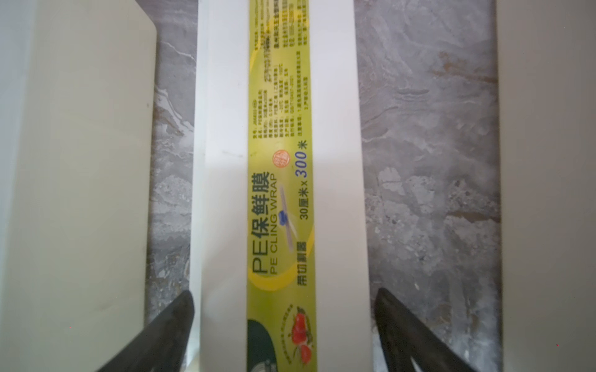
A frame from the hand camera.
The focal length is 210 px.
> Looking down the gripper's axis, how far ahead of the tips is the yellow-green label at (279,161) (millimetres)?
18 millimetres
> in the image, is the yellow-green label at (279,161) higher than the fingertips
yes
